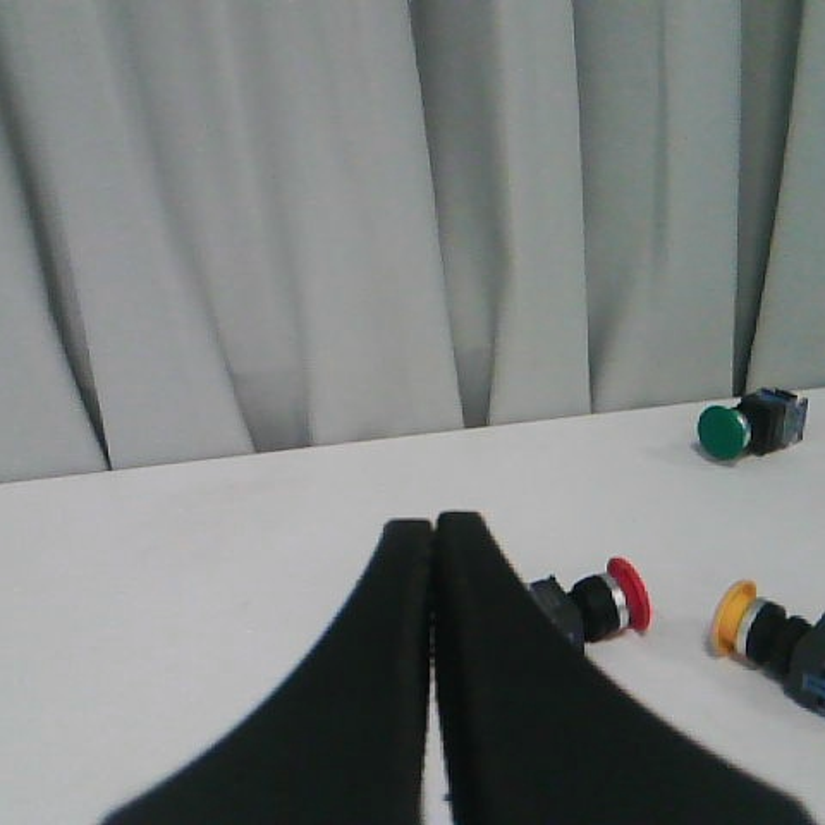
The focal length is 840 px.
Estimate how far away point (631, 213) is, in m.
0.621
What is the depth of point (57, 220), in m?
0.566
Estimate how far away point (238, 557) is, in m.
0.532
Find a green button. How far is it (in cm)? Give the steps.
Location: (722, 428)
Opposite edges: (698, 433), (750, 433)
Apparent span = 750 - 698 = 52 px
Real span ~ 3.5 cm
Depth = focal length * real span / apparent span = 840 * 3.5 / 52 = 56.5 cm
